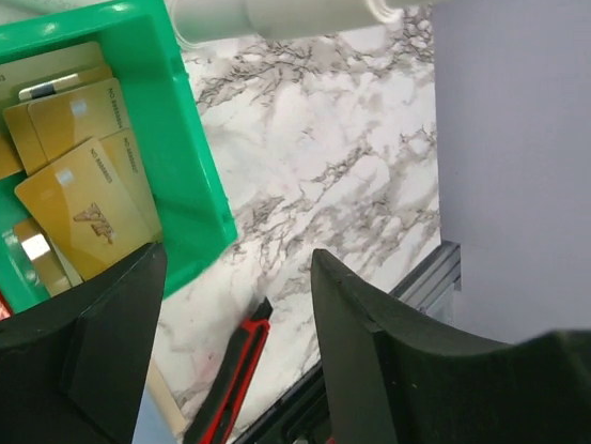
**Question:** Is the robot's tool lined up with the yellowish card at pixel (76, 198), allowing 4.6 cm of error?
**Answer:** No

**Question:** Along the approach vector, what's the offset from the TCP to the gold card at pixel (70, 118), in centimetres?
**Answer:** 10.6 cm ahead.

**Question:** Should the hand be moved left or right to match up with the gold card at pixel (70, 118)?
**Answer:** Left for the gold card at pixel (70, 118).

**Question:** Measure the sideways offset of the green bin at pixel (198, 228) from the jaws. [centimetres]
**Answer:** 2.8 cm left, roughly.

**Question:** Tool tip moves 20 cm along its heading. Still short of the green bin at pixel (198, 228) afterwards?
**Answer:** No

**Question:** Along the approach vector, what's the offset from the TCP to the yellowish card at pixel (76, 198), in centimetres?
**Answer:** I'd say 8.1 cm.

